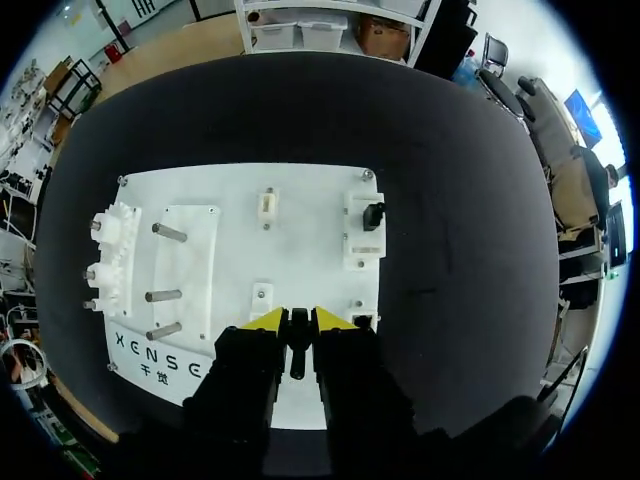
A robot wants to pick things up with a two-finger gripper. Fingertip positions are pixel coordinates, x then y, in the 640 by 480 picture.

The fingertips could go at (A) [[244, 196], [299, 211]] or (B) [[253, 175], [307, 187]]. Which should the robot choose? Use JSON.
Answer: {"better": "A", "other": "misses"}

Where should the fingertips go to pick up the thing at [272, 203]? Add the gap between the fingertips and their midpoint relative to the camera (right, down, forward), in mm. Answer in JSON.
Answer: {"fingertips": [[248, 203], [291, 208]], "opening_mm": 37, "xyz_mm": [-32, -23, 174]}

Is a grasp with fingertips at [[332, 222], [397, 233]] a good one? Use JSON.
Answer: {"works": true}

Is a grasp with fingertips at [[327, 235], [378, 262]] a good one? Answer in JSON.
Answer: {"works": false, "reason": "misses"}

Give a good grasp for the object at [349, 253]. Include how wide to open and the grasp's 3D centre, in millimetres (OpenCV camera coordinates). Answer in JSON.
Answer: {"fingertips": [[342, 207], [391, 234]], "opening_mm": 41, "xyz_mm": [43, -9, 150]}

